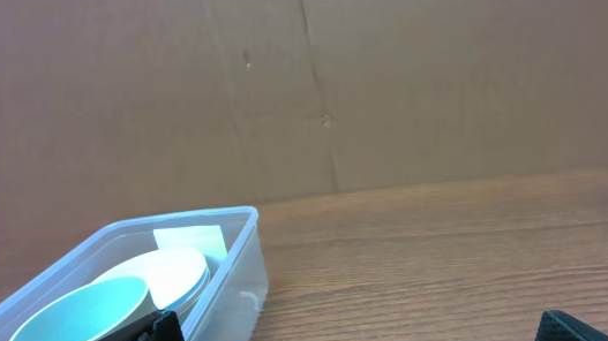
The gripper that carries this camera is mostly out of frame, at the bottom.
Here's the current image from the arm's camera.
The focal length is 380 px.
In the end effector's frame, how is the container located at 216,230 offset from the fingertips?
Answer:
left 15.5 cm; down 13.8 cm; forward 29.0 cm
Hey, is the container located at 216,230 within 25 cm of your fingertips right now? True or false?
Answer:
false
